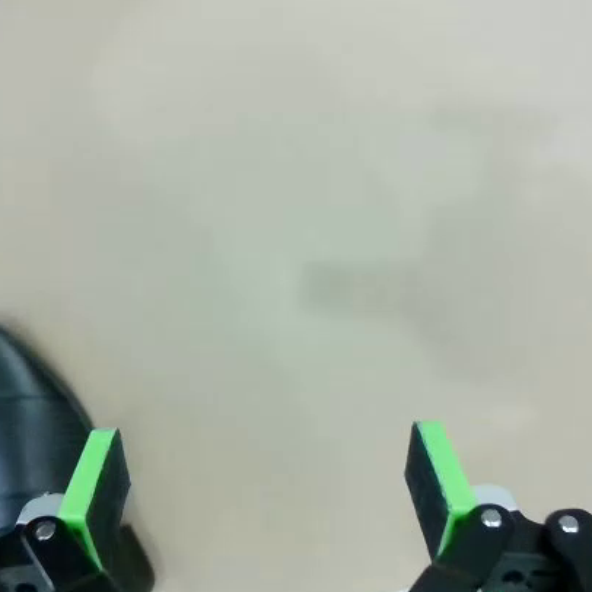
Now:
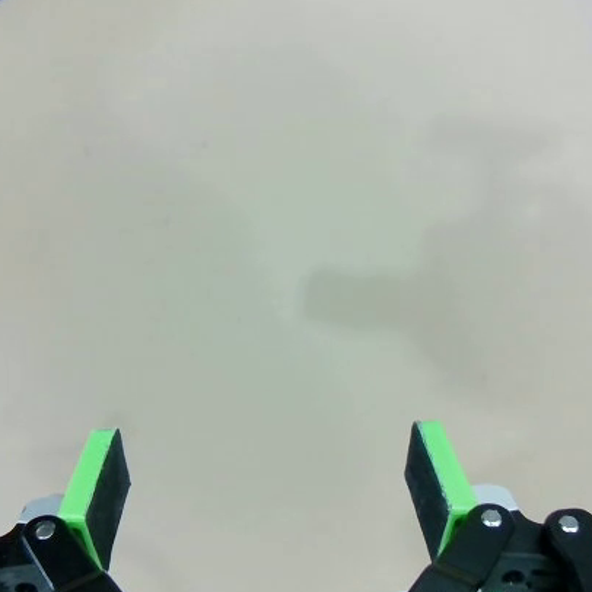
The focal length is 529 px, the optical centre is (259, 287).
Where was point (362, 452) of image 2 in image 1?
[359, 451]
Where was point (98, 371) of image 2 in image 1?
[91, 372]
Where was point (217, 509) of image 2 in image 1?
[215, 509]
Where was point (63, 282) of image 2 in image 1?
[54, 283]
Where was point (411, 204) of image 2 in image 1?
[405, 199]
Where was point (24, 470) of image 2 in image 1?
hidden
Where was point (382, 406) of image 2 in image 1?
[379, 404]
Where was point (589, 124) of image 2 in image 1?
[587, 113]
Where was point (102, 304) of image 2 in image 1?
[94, 305]
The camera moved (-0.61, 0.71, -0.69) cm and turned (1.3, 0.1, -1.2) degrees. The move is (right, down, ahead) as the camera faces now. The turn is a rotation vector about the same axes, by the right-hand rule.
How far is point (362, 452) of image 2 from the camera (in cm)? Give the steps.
Same point in image 1: (359, 451)
Lens distortion: too large to triangulate
Depth ≈ 36.0 cm
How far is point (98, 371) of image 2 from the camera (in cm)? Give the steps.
Same point in image 1: (91, 372)
Lens distortion: too large to triangulate
Depth ≈ 39.7 cm
